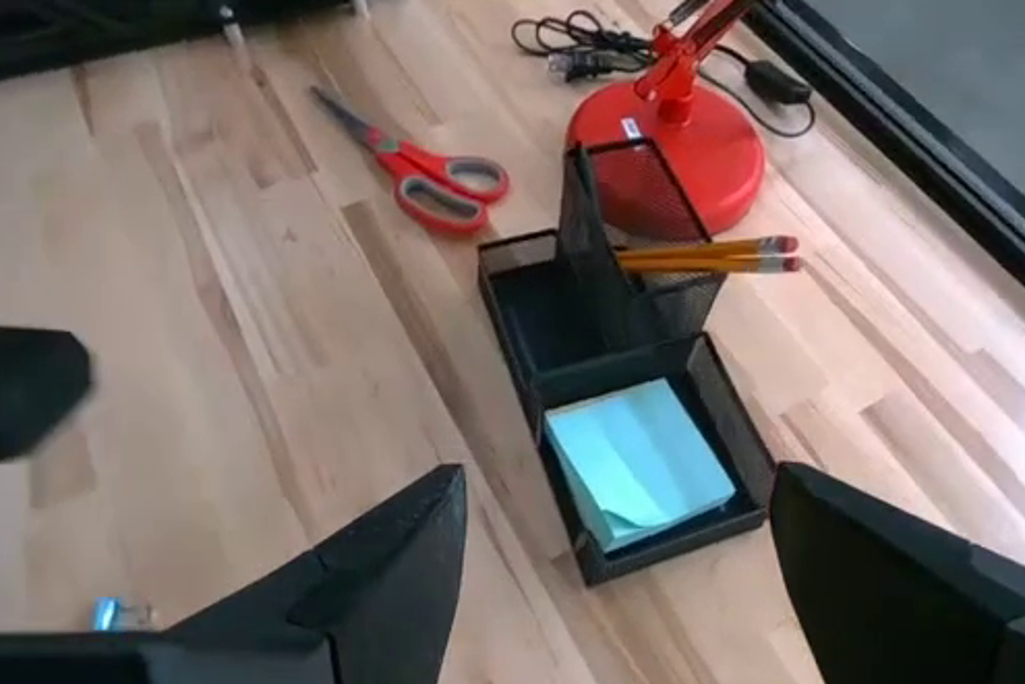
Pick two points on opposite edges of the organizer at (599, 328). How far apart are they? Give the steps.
Physical size ≈ 21.7 cm
Edge pixels: (563, 174), (696, 547)
Apparent size = sqrt((696 - 563)^2 + (547 - 174)^2) = 396 px
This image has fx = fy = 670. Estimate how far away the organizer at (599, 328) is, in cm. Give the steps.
Distance from the camera = focal length * physical size / apparent size = 670 * 21.7 / 396 = 36.7 cm
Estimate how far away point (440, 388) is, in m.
0.400
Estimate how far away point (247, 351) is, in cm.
40.1
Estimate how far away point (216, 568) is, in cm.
33.6
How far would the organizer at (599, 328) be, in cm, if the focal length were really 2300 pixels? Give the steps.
Distance from the camera = focal length * physical size / apparent size = 2300 * 21.7 / 396 = 126.0 cm
